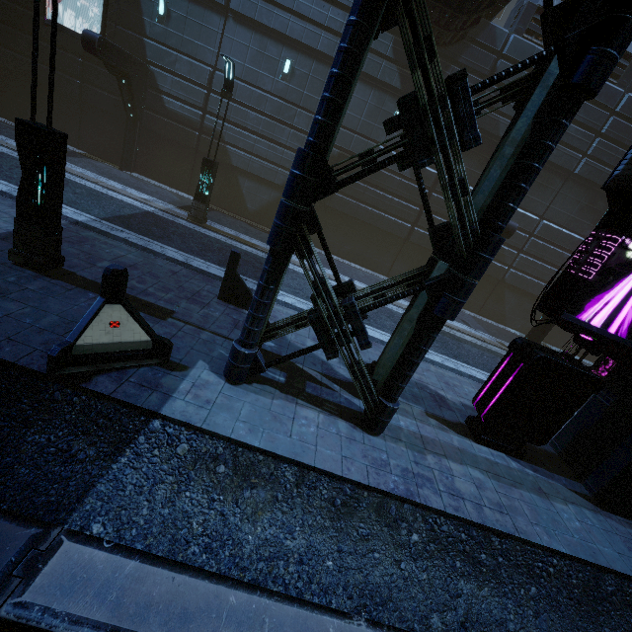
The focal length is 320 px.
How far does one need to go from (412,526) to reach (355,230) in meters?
15.1

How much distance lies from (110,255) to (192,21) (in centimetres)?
1375

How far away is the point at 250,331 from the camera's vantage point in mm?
4957

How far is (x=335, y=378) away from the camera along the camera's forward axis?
262 inches

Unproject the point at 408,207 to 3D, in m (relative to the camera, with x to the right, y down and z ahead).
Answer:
(4.88, -5.71, 16.69)

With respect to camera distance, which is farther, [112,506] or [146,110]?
[146,110]

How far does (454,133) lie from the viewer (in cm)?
377

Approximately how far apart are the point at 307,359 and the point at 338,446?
7.49 ft

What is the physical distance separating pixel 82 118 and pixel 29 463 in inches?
751

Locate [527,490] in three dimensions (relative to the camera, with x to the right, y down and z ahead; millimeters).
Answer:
(3909, 3217, 5832)

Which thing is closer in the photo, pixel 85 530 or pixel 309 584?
pixel 85 530

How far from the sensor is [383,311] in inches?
479

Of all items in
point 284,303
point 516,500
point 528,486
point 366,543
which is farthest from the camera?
point 284,303

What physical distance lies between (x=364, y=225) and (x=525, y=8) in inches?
440

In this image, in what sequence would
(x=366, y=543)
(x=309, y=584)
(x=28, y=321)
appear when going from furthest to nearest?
(x=28, y=321) > (x=366, y=543) > (x=309, y=584)

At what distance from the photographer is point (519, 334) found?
18.6m

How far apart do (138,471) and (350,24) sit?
5896 millimetres

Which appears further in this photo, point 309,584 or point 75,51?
point 75,51

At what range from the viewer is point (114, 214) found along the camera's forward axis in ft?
33.3

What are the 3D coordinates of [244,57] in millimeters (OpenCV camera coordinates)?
(-3351, -12085, 14789)

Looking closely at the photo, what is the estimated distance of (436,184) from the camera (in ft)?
53.2

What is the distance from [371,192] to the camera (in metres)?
16.5

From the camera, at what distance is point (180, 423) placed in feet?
14.0
